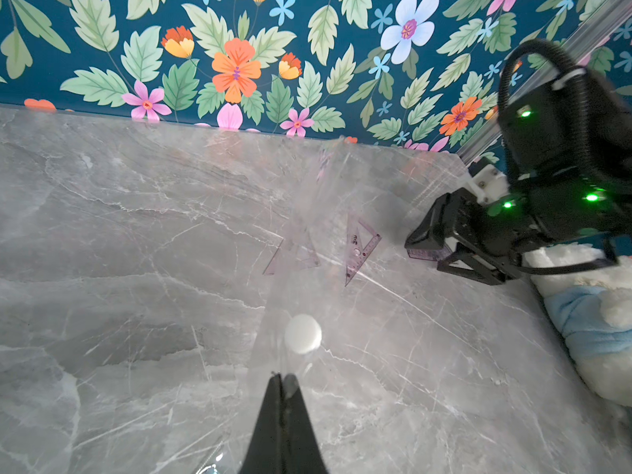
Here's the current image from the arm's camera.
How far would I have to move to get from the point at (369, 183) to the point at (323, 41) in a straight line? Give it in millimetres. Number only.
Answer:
217
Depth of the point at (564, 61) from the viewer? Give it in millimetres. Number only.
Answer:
226
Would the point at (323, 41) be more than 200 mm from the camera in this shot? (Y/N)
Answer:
Y
